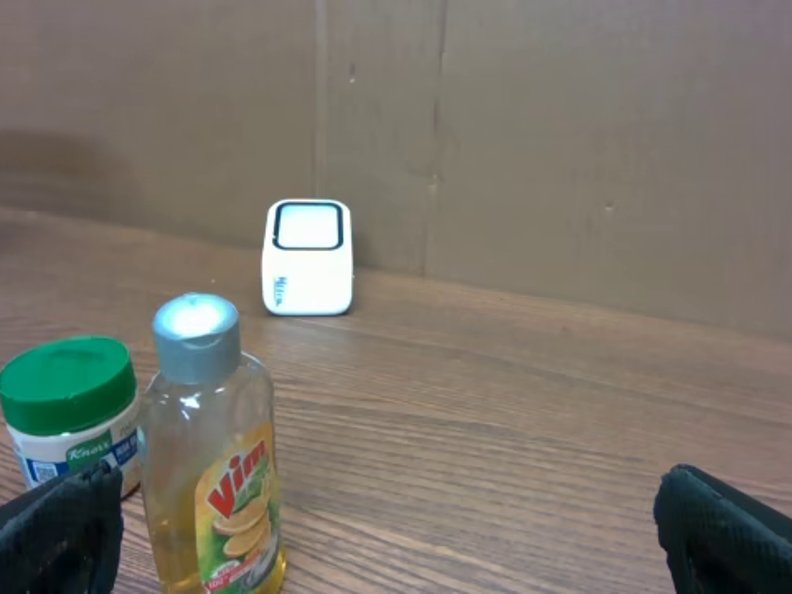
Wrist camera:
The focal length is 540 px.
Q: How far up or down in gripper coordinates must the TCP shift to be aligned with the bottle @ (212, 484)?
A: down: 9.0 centimetres
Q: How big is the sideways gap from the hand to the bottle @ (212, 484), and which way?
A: left: 7.8 centimetres
